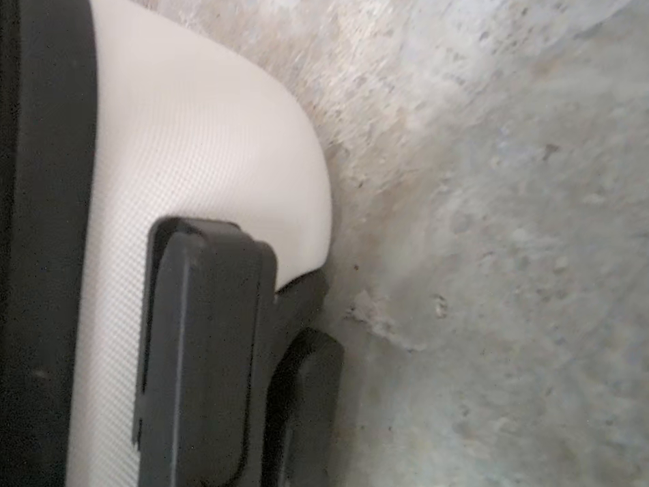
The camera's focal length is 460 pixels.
[request] Find the real distance, not the image one, between the surface at (99, 125) and the surface at (54, 426). (in m)
[reply] 0.053 m
[request] which is nearer, the surface at (54, 43) or the surface at (354, 294)
[reply] the surface at (54, 43)
[request] How far would I have to move to get from the surface at (83, 61) to the surface at (354, 294) in a straight line? (in m)
[reply] 0.097 m
[request] distance from camera to the surface at (139, 314)? (in m)
[reply] 0.081 m
[request] Is the surface at (89, 287) less than 0.1 m out from the lens?
[reply] yes
